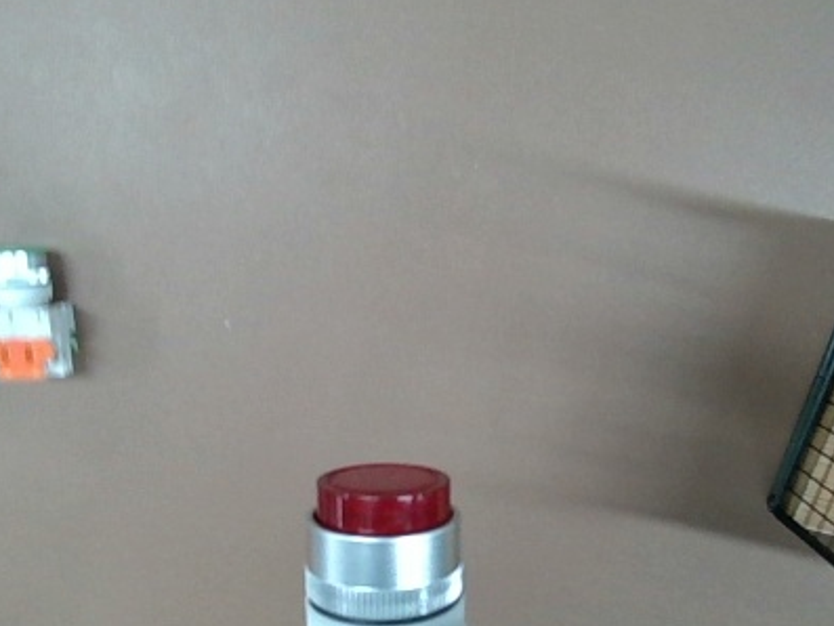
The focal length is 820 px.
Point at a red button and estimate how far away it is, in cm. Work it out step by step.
Position in the image: (377, 501)
Endpoints: (318, 499), (448, 499)
Apparent span = 448 - 318 = 130 px
Real span: about 2.2 cm
Distance = focal length * real span / apparent span = 820 * 2.2 / 130 = 13.9 cm
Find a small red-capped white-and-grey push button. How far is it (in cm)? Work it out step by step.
Position in the image: (385, 570)
Endpoints: (307, 580), (461, 572)
Apparent span = sqrt((461 - 307)^2 + (580 - 572)^2) = 154 px
Real span: about 2.6 cm
Distance = focal length * real span / apparent span = 820 * 2.6 / 154 = 13.8 cm
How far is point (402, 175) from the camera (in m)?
0.404
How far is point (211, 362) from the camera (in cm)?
42.7
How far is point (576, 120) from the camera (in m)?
0.399
